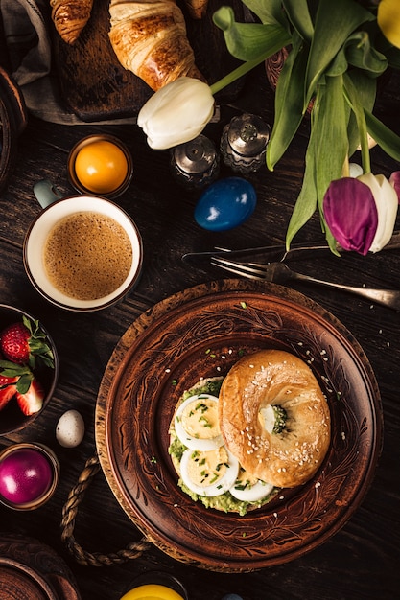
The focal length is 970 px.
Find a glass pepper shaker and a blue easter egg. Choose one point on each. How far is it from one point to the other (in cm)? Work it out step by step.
Glass pepper shaker: at (245, 143), depth ≈ 80.5 cm
Blue easter egg: at (225, 204), depth ≈ 80.3 cm
Offset in the image plane ≈ 5.4 cm
Depth offset = 80.5 - 80.3 = 0.2 cm
Total distance = √(offset in the image plane² + depth offset²) = √(5.4² + 0.2²) = 5.4 cm
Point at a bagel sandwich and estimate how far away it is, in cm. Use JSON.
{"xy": [211, 455], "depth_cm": 81.0}
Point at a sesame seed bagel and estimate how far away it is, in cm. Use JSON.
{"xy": [298, 408], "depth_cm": 80.0}
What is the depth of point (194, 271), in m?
0.85
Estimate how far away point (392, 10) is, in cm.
57.8
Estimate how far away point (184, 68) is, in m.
0.78
